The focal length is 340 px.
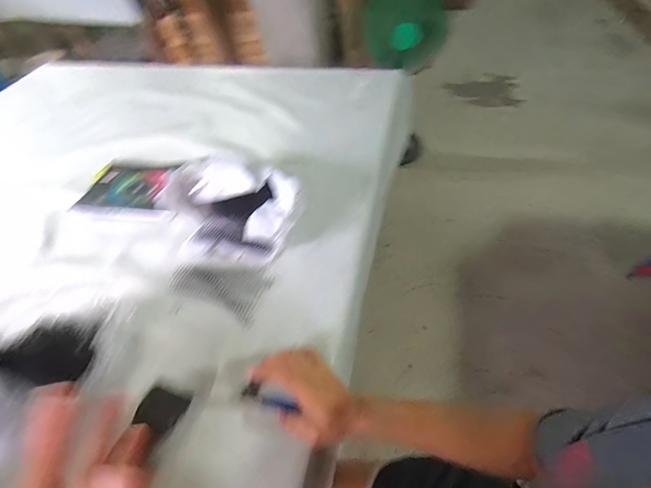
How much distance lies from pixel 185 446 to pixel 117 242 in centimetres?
37.8

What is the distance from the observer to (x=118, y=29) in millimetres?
2193

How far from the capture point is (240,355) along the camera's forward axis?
460 millimetres

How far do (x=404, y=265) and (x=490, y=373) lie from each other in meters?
0.499

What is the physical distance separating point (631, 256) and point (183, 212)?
5.650ft

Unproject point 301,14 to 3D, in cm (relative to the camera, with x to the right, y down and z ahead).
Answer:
(-9.0, -87.5, 127.7)

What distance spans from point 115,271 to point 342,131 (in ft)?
1.925

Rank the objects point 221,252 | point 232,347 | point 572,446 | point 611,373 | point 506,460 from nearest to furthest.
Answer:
point 572,446 < point 506,460 < point 232,347 < point 221,252 < point 611,373

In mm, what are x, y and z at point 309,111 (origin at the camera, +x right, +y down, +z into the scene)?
(-39, -330, 834)

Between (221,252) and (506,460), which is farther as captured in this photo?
(221,252)

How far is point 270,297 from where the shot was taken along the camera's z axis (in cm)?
50.5

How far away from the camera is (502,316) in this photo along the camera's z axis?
1.250 meters

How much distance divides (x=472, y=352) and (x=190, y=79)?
4.047 ft

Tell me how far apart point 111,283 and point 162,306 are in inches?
4.04

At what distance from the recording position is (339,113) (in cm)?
84.9

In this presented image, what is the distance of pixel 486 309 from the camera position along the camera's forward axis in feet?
4.148

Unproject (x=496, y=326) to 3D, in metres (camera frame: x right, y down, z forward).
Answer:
(0.625, 0.300, 1.226)

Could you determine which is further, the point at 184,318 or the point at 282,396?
the point at 184,318

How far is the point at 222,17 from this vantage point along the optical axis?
5.710ft

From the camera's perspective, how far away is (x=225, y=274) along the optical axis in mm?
536

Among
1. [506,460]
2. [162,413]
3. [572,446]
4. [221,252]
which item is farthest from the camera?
[221,252]

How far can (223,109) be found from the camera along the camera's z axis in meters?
0.841

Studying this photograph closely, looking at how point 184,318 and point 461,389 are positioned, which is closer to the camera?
point 184,318
